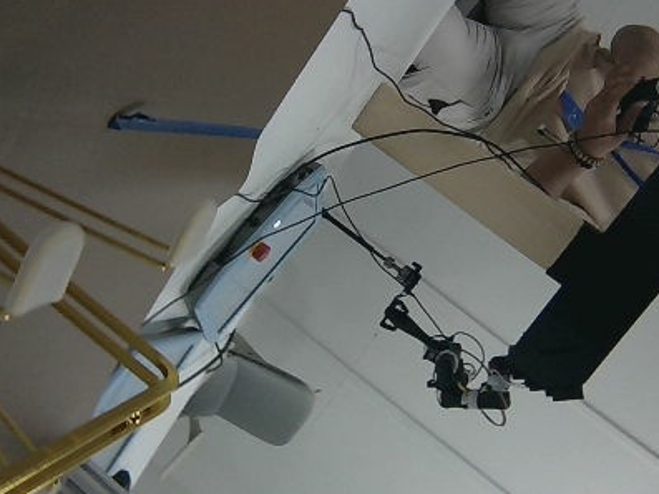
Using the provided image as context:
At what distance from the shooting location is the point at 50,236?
19.7 cm

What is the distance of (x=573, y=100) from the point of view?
5.111 feet

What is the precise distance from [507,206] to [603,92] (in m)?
0.47

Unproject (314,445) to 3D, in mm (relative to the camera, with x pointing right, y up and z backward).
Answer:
(-53, -716, -2811)

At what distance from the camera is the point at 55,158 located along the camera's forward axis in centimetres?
45.1

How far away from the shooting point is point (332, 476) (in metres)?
2.80

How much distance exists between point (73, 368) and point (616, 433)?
217.3 cm

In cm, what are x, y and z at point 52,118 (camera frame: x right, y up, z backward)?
(-15.1, 7.0, -42.4)

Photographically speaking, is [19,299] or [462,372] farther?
[462,372]

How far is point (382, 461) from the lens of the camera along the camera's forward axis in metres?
2.73

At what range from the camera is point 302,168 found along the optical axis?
117.2cm

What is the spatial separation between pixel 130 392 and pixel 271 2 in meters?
0.71

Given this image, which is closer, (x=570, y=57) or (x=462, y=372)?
(x=462, y=372)

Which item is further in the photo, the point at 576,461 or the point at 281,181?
the point at 576,461

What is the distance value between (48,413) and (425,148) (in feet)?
2.49

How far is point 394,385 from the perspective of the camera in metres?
2.69

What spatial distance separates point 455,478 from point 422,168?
1.70 m

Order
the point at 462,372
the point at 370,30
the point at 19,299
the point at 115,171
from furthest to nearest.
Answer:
the point at 462,372, the point at 370,30, the point at 115,171, the point at 19,299

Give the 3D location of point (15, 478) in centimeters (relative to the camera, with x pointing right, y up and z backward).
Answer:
(-8.9, -6.5, -22.3)

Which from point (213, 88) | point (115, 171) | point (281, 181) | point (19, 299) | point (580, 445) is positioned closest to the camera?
point (19, 299)

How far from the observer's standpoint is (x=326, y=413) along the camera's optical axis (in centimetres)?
278.4

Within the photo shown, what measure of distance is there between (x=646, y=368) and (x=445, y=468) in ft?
2.47

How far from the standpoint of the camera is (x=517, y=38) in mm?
1562
